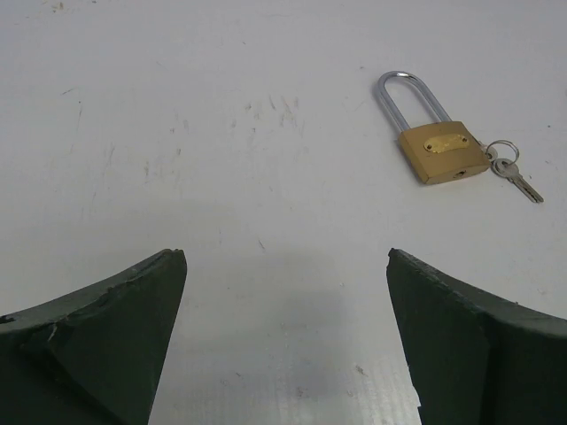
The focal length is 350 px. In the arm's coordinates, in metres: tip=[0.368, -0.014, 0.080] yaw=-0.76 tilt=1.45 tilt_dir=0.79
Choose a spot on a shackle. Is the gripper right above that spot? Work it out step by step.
Shackle: pixel (394, 74)
Going straight down, the gripper lands at: (273, 304)
Gap right in the image ~ 0.103 m
Gap up in the image ~ 0.211 m
Image right, in the arm's axes = (cos(yaw), sin(yaw)) = (cos(-0.76), sin(-0.76)) = (0.725, -0.689)
Image up, in the arm's axes = (-sin(yaw), cos(yaw)) = (0.689, 0.725)
Move = gap right * image right + gap up * image up = 0.103 * (0.725, -0.689) + 0.211 * (0.689, 0.725) = (0.220, 0.082) m
Goal = tip + move = (0.368, -0.014) + (0.220, 0.082) = (0.588, 0.068) m
Distance to move = sqrt(0.220**2 + 0.082**2) = 0.235 m
Lined up (within 0.02 m)? 0.235 >= 0.02, so no
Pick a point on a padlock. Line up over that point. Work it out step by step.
Padlock: pixel (444, 152)
Going straight down, the gripper lands at: (273, 304)
Gap right in the image ~ 0.122 m
Gap up in the image ~ 0.114 m
Image right, in the arm's axes = (cos(yaw), sin(yaw)) = (cos(-0.76), sin(-0.76)) = (0.725, -0.689)
Image up, in the arm's axes = (-sin(yaw), cos(yaw)) = (0.689, 0.725)
Move = gap right * image right + gap up * image up = 0.122 * (0.725, -0.689) + 0.114 * (0.689, 0.725) = (0.167, -0.001) m
Goal = tip + move = (0.368, -0.014) + (0.167, -0.001) = (0.535, -0.015) m
Distance to move = sqrt(0.167**2 + (-0.001)**2) = 0.167 m
Lined up already (within 0.02 m)? 0.167 >= 0.02, so no
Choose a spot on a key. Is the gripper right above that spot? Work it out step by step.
Key: pixel (502, 167)
Going straight down, the gripper lands at: (273, 304)
Gap right in the image ~ 0.177 m
Gap up in the image ~ 0.114 m
Image right, in the arm's axes = (cos(yaw), sin(yaw)) = (cos(-0.76), sin(-0.76)) = (0.725, -0.689)
Image up, in the arm's axes = (-sin(yaw), cos(yaw)) = (0.689, 0.725)
Move = gap right * image right + gap up * image up = 0.177 * (0.725, -0.689) + 0.114 * (0.689, 0.725) = (0.207, -0.039) m
Goal = tip + move = (0.368, -0.014) + (0.207, -0.039) = (0.575, -0.053) m
Distance to move = sqrt(0.207**2 + (-0.039)**2) = 0.211 m
Lined up (within 0.02 m)? 0.211 >= 0.02, so no
